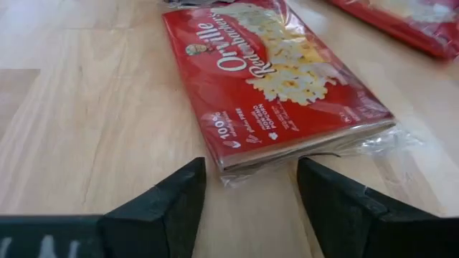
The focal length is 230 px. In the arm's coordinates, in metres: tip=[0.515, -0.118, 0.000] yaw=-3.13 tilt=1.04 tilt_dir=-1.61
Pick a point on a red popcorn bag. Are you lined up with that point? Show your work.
Red popcorn bag: at (419, 21)
Going straight down, the gripper lands at: (252, 172)
Gap right in the image ≈ 0.138 m
Gap up in the image ≈ 0.128 m
Image right, in the arm's axes = (cos(yaw), sin(yaw)) = (cos(-3.13), sin(-3.13)) = (-1.000, -0.012)
Image up, in the arm's axes = (-sin(yaw), cos(yaw)) = (0.012, -1.000)
Move = gap right * image right + gap up * image up = 0.138 * (-1.000, -0.012) + 0.128 * (0.012, -1.000) = (-0.136, -0.130) m
New position = tip + move = (0.515, -0.118) + (-0.136, -0.130) = (0.379, -0.248) m
Distance to move = sqrt((-0.136)^2 + (-0.130)^2) = 0.188 m
Lined up (within 0.02 m)? 0.188 >= 0.02, so no
